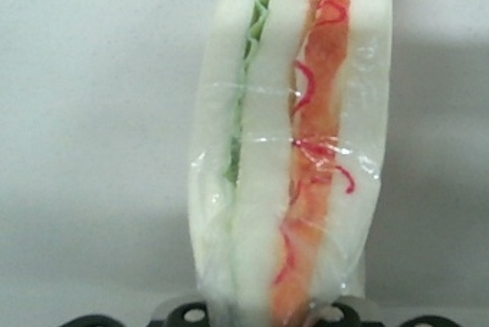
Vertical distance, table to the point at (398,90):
0.0cm
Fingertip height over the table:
6.9cm
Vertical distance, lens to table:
21.5cm
